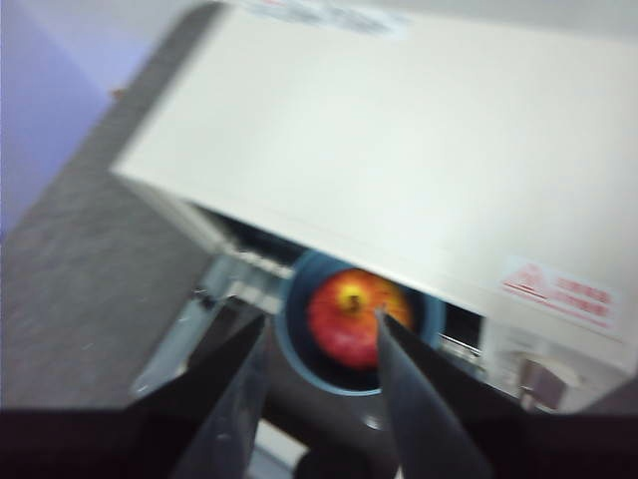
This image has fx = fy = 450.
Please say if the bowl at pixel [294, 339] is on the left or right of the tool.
left
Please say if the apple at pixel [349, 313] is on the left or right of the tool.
right
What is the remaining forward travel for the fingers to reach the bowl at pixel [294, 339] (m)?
0.154 m
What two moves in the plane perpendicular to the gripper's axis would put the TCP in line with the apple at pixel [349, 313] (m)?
0.016 m right, 0.086 m down
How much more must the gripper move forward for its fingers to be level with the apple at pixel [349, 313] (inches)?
5.9 in
